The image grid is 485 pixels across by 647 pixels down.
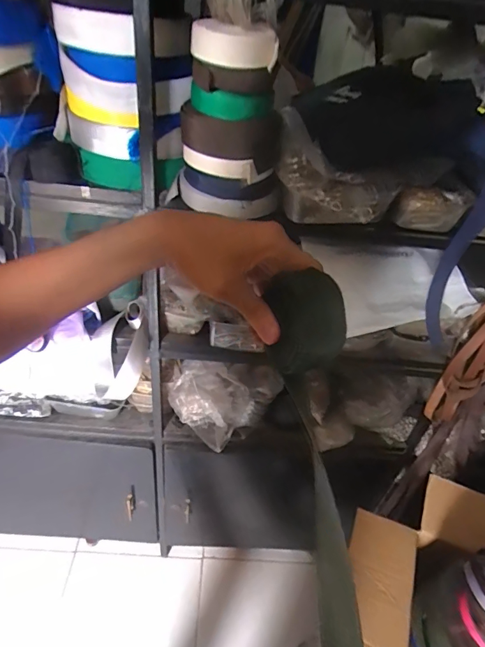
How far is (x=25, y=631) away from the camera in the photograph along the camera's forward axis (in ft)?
3.90

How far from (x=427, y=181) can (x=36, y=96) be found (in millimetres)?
508

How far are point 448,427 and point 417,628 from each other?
36.8 centimetres

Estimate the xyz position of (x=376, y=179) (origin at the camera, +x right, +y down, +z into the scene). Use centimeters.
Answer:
(16.2, -17.3, 50.7)

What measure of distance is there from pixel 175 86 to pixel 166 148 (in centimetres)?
7.8

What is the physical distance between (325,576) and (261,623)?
1198mm

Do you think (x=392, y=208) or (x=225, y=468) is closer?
(x=392, y=208)

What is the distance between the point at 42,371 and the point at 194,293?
28.8 cm

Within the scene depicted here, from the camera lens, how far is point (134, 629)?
3.936ft

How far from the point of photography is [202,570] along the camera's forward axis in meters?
1.31

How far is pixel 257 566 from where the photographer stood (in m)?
1.33

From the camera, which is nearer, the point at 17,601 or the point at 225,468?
the point at 225,468

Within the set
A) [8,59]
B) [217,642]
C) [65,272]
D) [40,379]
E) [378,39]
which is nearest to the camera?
[65,272]

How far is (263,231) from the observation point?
0.947 ft

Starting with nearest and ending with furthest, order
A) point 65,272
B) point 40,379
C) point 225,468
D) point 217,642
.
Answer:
point 65,272, point 40,379, point 225,468, point 217,642

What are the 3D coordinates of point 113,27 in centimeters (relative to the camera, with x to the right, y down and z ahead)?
(-14.8, -33.9, 48.4)

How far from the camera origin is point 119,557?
4.346ft

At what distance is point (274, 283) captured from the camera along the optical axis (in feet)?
1.00

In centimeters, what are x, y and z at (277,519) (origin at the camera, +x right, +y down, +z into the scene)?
(9.6, 54.2, 116.8)

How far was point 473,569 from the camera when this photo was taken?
59.3cm

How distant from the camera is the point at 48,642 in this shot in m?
1.17

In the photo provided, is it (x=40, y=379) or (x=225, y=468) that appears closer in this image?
(x=40, y=379)

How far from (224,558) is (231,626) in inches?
7.15
